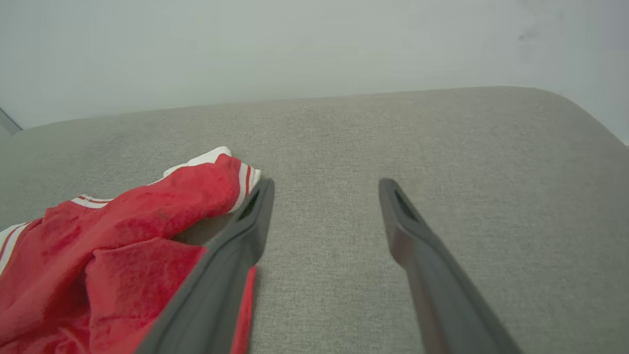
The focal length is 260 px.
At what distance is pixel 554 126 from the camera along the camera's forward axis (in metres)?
0.305

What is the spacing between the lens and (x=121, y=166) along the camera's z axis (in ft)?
1.150

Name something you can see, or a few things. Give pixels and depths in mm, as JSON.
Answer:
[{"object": "garment", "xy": [115, 238], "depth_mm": 189}]

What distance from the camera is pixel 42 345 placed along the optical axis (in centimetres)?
18.0

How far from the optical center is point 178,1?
19.79 inches

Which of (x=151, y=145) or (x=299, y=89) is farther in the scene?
(x=299, y=89)

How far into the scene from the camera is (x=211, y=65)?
0.589 meters

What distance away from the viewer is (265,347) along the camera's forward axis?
0.184 metres

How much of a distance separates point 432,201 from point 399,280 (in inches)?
3.32

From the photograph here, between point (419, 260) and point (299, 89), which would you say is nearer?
point (419, 260)

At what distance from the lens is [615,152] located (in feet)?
0.879

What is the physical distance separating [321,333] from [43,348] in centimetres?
19.9

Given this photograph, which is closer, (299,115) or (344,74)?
(299,115)

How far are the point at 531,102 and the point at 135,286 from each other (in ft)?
1.639

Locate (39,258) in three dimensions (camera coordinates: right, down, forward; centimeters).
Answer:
(-26.0, 7.8, 24.2)

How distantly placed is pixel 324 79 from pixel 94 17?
1.672ft

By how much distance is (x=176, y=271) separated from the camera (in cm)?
19.7

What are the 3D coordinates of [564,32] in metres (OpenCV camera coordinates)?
(0.485, -0.280, 0.462)
